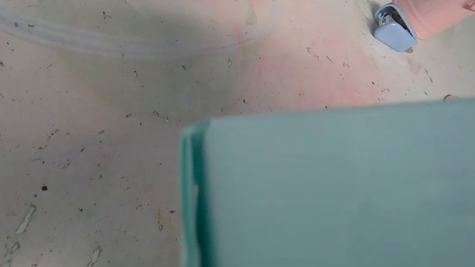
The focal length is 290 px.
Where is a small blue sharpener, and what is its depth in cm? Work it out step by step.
Location: (393, 33)
Edges: (379, 9), (405, 51)
Apparent span = √((405 - 379)² + (51 - 9)²) = 49 px
Physical span ≈ 6.3 cm
Depth = focal length · physical span / apparent span = 290 · 6.3 / 49 = 37.3 cm
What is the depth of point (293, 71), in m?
0.300
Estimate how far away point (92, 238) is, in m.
0.182
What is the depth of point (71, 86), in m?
0.203
